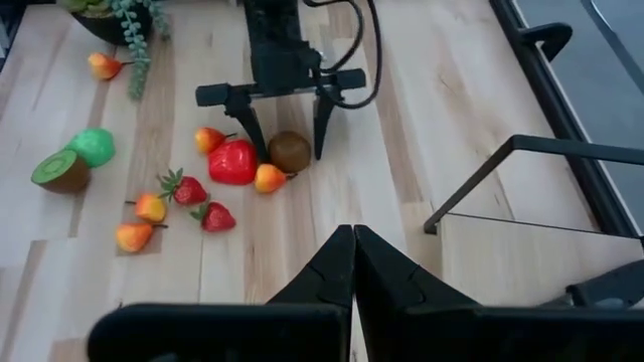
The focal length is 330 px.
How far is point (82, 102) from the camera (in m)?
0.421
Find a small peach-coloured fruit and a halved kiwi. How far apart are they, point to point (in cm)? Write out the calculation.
Small peach-coloured fruit: pixel (151, 209), depth ≈ 33.7 cm
Halved kiwi: pixel (61, 174), depth ≈ 33.4 cm
Offset across the image ≈ 9.9 cm
Depth offset = 33.7 - 33.4 = 0.3 cm
Straight-line distance = sqrt(offset across the image^2 + depth offset^2) = sqrt(9.9^2 + 0.3^2) = 9.9 cm
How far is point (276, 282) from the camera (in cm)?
33.5
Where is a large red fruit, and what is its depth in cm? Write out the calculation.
Location: (233, 157)
Edges: (208, 162), (257, 162)
Span in pixels = 257 - 208 = 49 px
True span ≈ 5.4 cm
Depth = focal length * true span / span in pixels = 330 * 5.4 / 49 = 36.4 cm
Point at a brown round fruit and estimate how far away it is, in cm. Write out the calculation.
Location: (289, 146)
Edges: (269, 151), (310, 151)
Span in pixels = 310 - 269 = 41 px
True span ≈ 4.7 cm
Depth = focal length * true span / span in pixels = 330 * 4.7 / 41 = 37.8 cm
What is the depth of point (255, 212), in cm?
36.7
